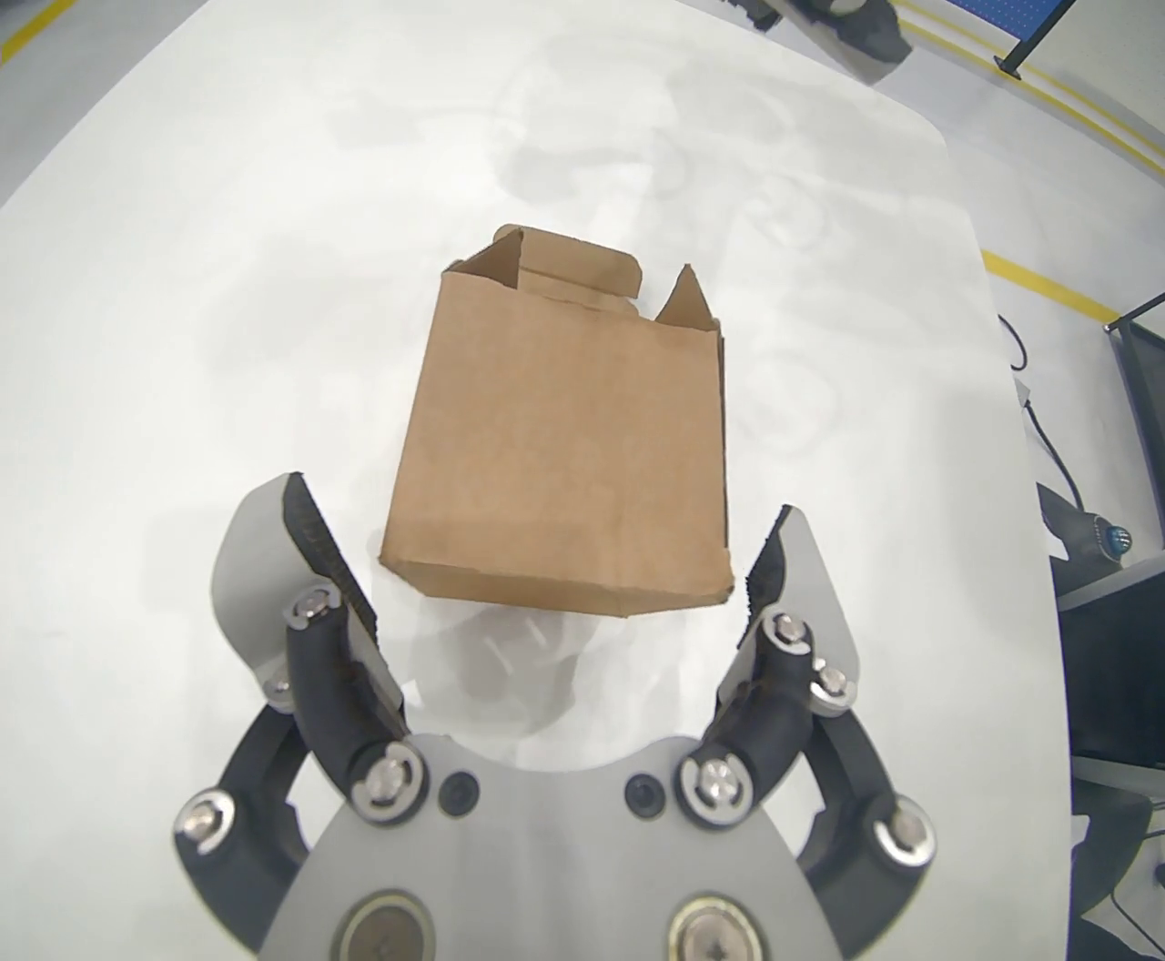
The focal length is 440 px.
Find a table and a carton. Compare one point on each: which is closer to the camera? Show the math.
Table: at (184, 274), depth ≈ 18.8 cm
Carton: at (566, 456), depth ≈ 10.3 cm
Compare the depths: 10.3 < 18.8
Answer: carton
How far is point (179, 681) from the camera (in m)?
0.140
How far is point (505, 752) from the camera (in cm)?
15.3
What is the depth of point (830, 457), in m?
0.223
